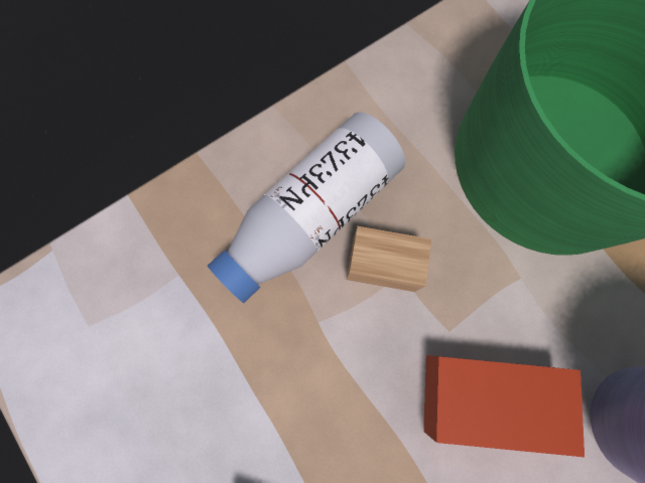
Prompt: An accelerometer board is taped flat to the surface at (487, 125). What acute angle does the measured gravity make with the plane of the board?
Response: Around 2°

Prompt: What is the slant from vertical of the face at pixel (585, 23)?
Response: Around 2°

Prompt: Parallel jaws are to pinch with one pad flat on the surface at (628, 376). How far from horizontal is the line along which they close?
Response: Around 7°

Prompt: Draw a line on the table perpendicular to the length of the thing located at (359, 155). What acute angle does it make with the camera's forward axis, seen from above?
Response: Around 45°

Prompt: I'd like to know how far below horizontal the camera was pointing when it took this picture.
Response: Around 76°

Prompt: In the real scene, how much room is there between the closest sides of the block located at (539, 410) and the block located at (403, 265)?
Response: Around 38 mm

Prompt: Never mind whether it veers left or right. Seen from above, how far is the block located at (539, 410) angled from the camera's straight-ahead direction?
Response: Around 87°

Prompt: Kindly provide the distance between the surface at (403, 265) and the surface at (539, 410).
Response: Around 103 mm

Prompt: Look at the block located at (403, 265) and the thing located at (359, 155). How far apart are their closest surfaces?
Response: Around 7 mm

